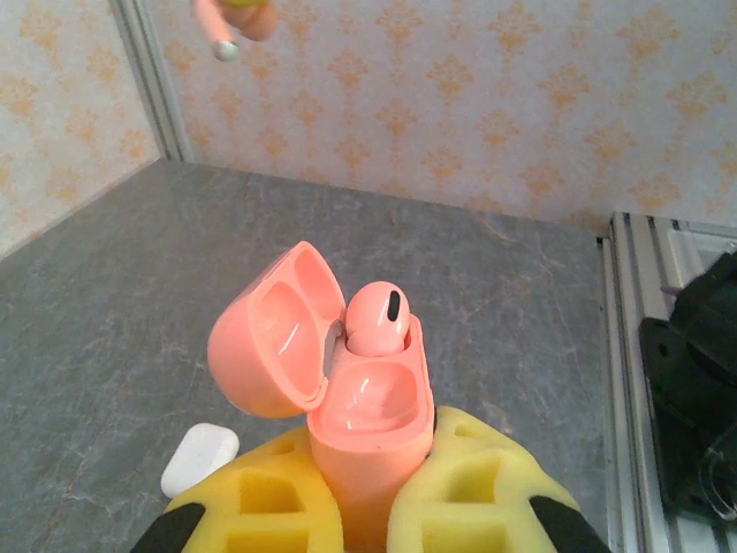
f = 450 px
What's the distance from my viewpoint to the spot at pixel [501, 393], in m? 0.400 m
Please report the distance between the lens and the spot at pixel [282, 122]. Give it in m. 0.713 m
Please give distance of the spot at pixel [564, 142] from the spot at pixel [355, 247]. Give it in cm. 30.7 cm
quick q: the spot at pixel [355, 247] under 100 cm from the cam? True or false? true
